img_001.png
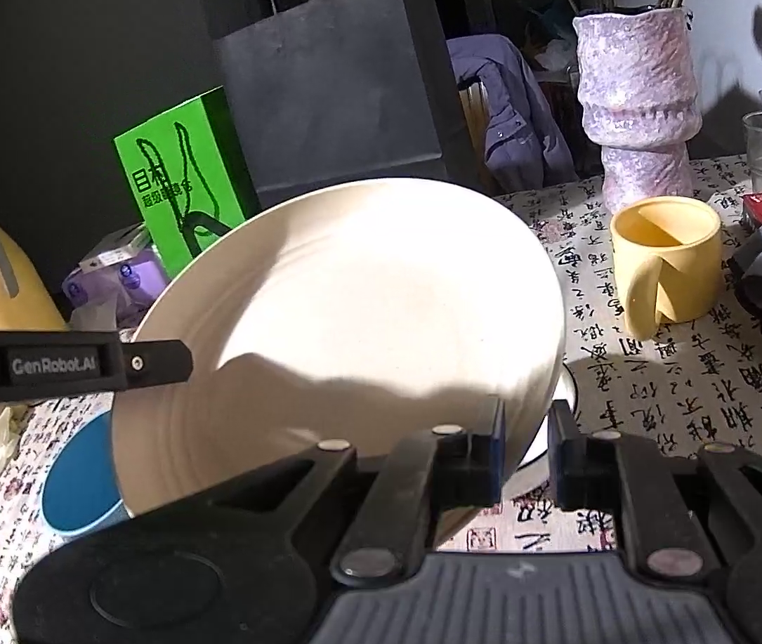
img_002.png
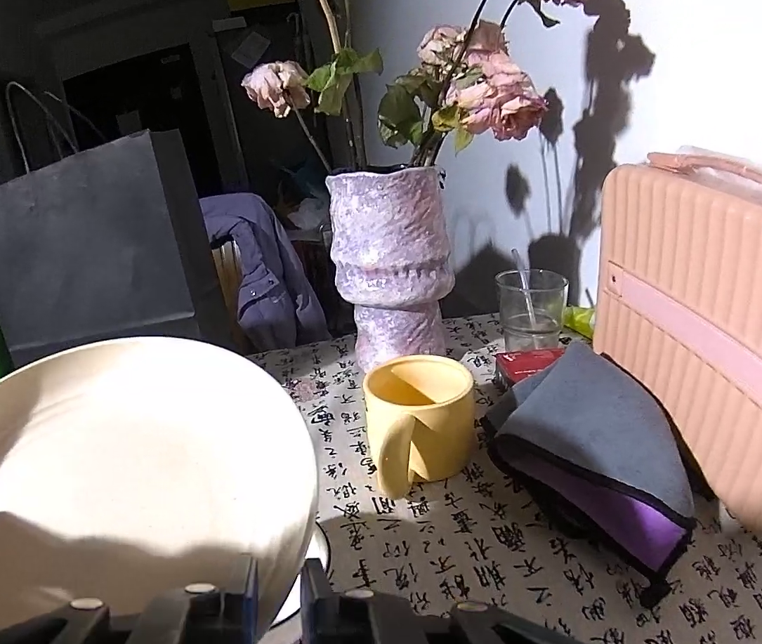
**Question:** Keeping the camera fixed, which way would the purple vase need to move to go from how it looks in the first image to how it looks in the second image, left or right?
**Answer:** left

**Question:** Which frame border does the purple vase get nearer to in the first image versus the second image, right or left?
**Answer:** right

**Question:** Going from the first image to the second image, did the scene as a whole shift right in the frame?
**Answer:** no

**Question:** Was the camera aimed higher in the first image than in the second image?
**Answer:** no

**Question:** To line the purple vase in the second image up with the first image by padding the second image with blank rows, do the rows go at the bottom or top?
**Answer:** bottom

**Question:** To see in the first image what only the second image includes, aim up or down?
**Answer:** up

